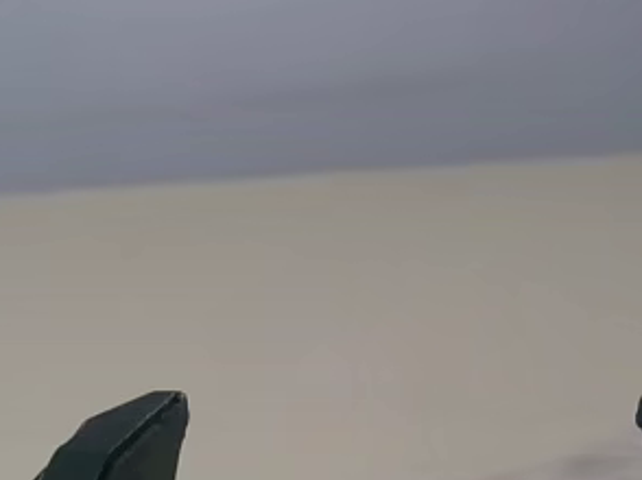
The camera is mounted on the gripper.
The picture puts the surface at (468, 145) at a depth of 97.1 cm.
In this image, the depth of the surface at (352, 55) is roughly 95.3 cm.
The distance between the lens and the surface at (271, 171) is 98.8 cm.
The camera is separated from the surface at (610, 99) by 95.4 cm.
The distance between the lens and the surface at (350, 132) is 97.3 cm.
